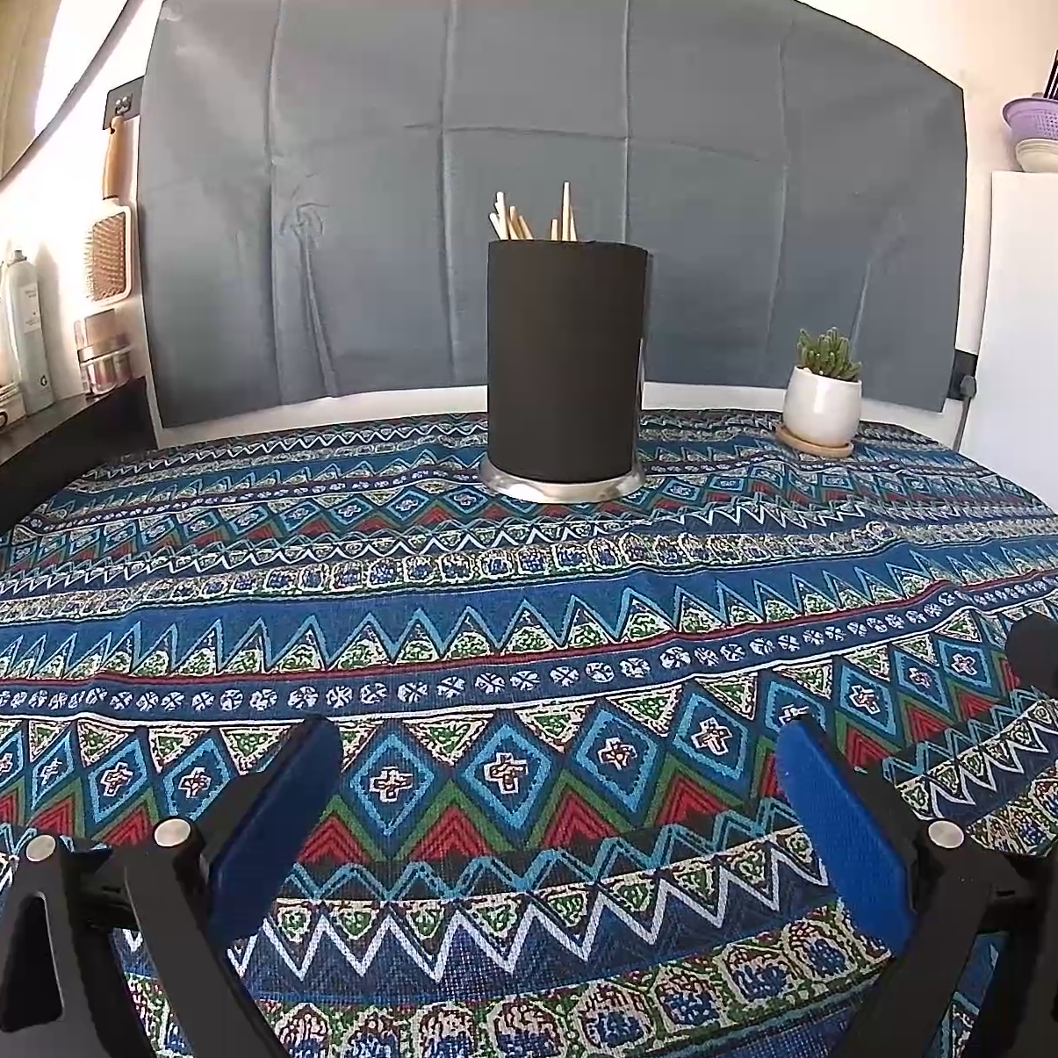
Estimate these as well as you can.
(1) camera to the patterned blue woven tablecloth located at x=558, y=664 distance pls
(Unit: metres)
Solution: 0.213 metres or so.
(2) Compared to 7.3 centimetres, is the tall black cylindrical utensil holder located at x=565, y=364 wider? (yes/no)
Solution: yes
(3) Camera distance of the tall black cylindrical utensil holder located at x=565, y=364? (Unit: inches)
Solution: 12.3 inches, roughly.
